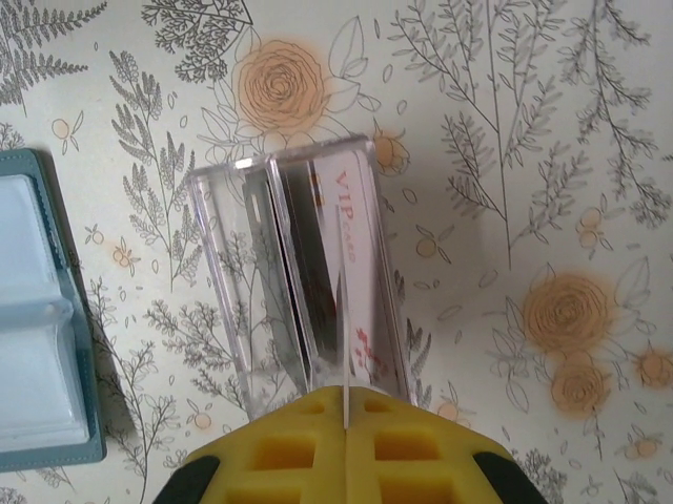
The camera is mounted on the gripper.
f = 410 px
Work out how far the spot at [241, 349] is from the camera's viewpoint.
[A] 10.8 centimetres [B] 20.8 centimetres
[B] 20.8 centimetres
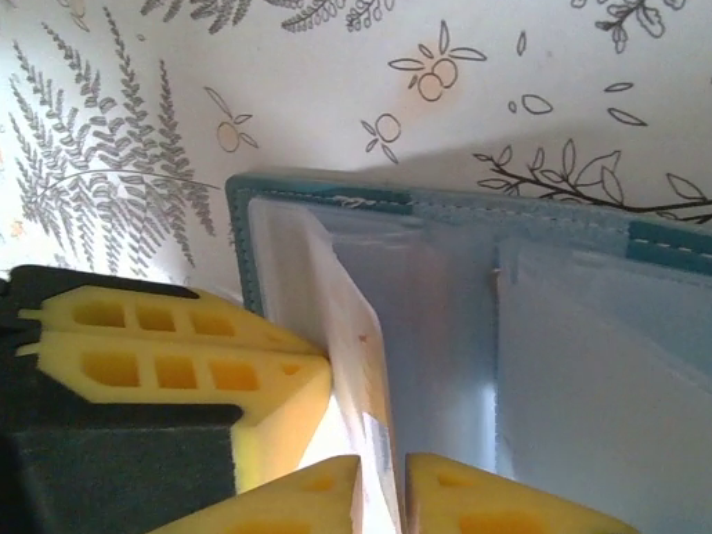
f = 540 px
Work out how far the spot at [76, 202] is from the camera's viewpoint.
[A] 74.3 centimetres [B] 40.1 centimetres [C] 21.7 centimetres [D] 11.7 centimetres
[C] 21.7 centimetres
